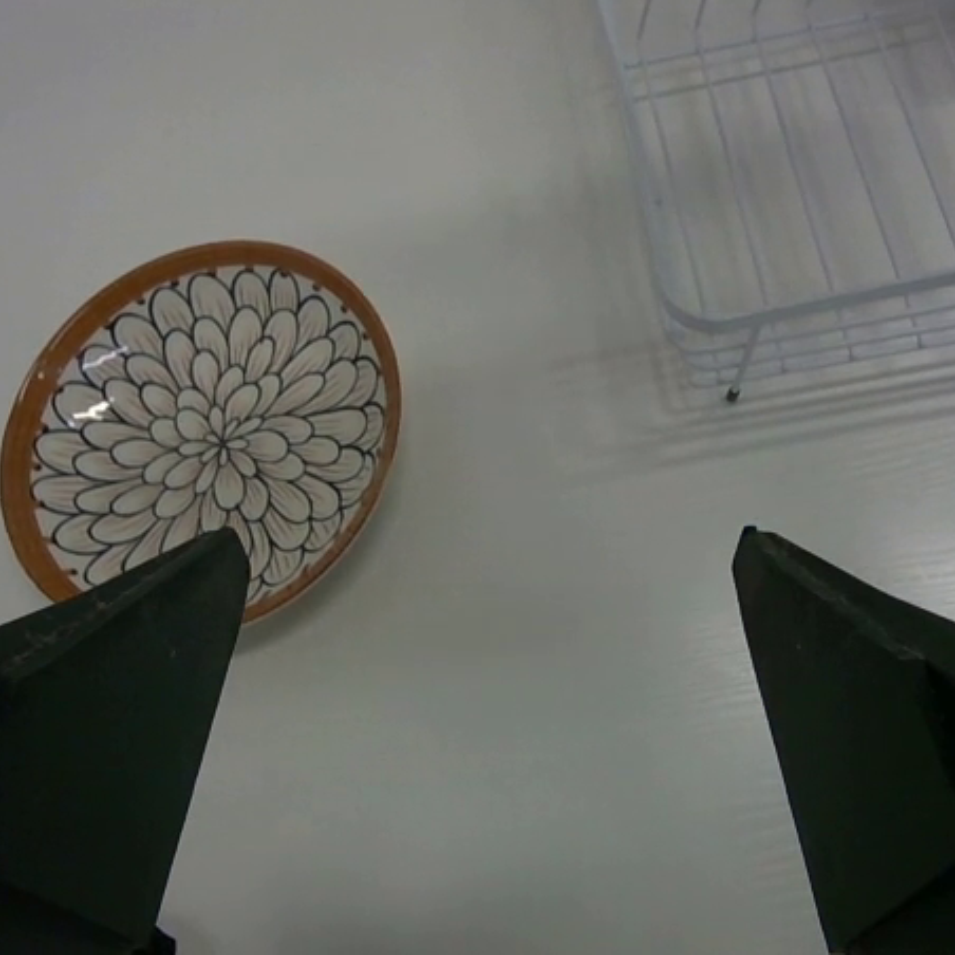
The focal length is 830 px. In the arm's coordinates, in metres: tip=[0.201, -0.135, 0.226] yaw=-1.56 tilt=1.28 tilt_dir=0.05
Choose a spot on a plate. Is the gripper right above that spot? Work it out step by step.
Plate: pixel (216, 394)
Going straight down, the gripper lands at: (566, 695)
Gap right in the image ~ -0.177 m
Gap up in the image ~ 0.154 m
Image right, in the arm's axes = (cos(yaw), sin(yaw)) = (cos(-1.56), sin(-1.56)) = (0.011, -1.000)
Image up, in the arm's axes = (-sin(yaw), cos(yaw)) = (1.000, 0.011)
Move = gap right * image right + gap up * image up = -0.177 * (0.011, -1.000) + 0.154 * (1.000, 0.011) = (0.152, 0.179) m
New position = tip + move = (0.201, -0.135) + (0.152, 0.179) = (0.353, 0.044) m
Length of the move = sqrt(0.152**2 + 0.179**2) = 0.235 m
Lined up (within 0.02 m)? 0.235 >= 0.02, so no
